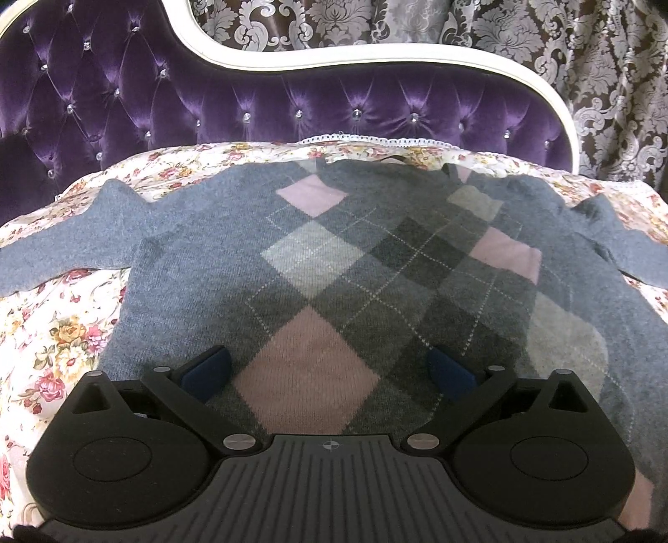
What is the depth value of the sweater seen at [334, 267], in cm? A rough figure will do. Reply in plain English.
Looks like 19 centimeters.
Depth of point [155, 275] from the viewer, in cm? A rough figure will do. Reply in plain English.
About 17 centimeters from the camera.
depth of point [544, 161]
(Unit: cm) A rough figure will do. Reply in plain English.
About 46 centimeters from the camera.
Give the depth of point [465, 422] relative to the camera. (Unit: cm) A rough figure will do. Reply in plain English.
It's roughly 7 centimeters from the lens.
